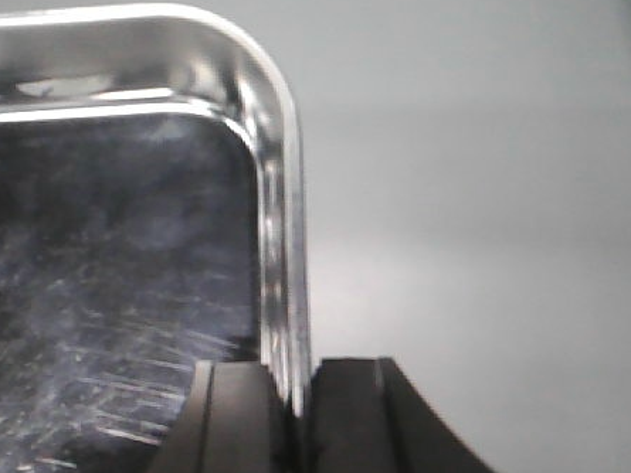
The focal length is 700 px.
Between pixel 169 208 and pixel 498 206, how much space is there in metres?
1.229

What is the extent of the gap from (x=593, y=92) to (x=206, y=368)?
1457 mm

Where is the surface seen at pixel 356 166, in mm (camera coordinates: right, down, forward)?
(77, -132, 1324)

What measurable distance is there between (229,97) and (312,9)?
1.461m

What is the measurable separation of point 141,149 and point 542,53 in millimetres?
1438

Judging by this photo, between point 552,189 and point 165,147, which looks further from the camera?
point 552,189

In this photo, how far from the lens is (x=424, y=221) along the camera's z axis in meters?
1.318

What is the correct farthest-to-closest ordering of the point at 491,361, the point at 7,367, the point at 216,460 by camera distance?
1. the point at 491,361
2. the point at 7,367
3. the point at 216,460

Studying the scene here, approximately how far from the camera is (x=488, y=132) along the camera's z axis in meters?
1.402

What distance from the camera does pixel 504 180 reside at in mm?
1355

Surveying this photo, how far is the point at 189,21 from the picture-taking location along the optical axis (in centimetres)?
16.5

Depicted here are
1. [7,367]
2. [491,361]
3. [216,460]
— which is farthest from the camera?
[491,361]

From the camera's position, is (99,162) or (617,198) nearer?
(99,162)

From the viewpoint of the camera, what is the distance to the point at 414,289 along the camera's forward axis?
125.5cm

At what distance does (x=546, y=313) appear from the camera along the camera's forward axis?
4.099 feet

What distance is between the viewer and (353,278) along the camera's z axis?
1.249m

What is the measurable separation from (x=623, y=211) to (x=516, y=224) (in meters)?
0.191

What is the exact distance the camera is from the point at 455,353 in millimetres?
1230

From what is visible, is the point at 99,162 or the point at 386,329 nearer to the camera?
the point at 99,162

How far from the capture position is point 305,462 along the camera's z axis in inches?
3.91

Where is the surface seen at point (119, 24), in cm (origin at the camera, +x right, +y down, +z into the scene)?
(-4.7, -5.1, 16.7)

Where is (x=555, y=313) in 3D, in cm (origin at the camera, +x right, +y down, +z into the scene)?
(41.0, 13.2, 124.7)

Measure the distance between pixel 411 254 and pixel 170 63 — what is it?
112.7cm
